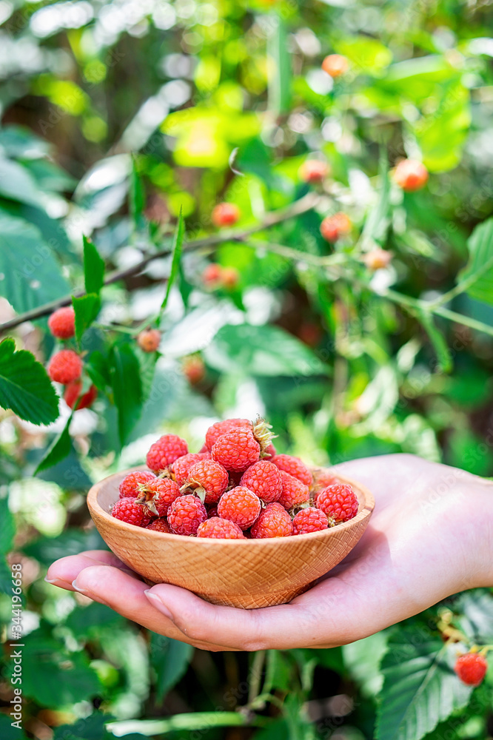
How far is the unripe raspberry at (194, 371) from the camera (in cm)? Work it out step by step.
Opposite edges: (193, 355), (193, 385)
Real size ≈ 2.0 cm
Apparent size = 385 − 355 = 30 px
Focal length ≈ 1030 px
Depth = focal length × real size ÷ apparent size = 1030 × 2.0 ÷ 30 = 68.7 cm
